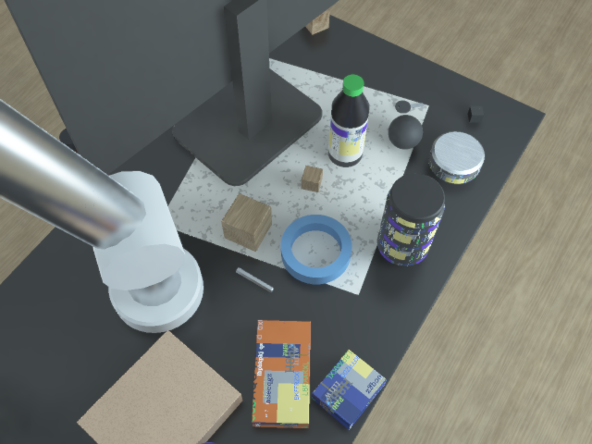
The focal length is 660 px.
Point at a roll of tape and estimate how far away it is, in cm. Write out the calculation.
Pixel: (319, 226)
Opposite edges: (281, 249), (351, 249)
Apparent span = 351 - 281 = 70 px
Real span: about 10.3 cm
Distance from the camera = focal length * real span / apparent span = 660 * 10.3 / 70 = 97.1 cm
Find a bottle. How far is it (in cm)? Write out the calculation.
Pixel: (348, 123)
Opposite edges: (331, 118), (366, 123)
Apparent span = sqrt((366 - 331)^2 + (123 - 118)^2) = 35 px
Real span: about 5.3 cm
Distance from the camera = focal length * real span / apparent span = 660 * 5.3 / 35 = 99.9 cm
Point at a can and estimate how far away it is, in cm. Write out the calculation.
Pixel: (456, 157)
Opposite edges: (431, 149), (481, 166)
Apparent span = sqrt((481 - 431)^2 + (166 - 149)^2) = 53 px
Real span: about 8.3 cm
Distance from the camera = focal length * real span / apparent span = 660 * 8.3 / 53 = 103.4 cm
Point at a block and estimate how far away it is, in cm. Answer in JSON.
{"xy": [312, 178], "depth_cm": 104.0}
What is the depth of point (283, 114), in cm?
112.8
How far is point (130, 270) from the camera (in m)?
0.784
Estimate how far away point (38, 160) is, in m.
0.610
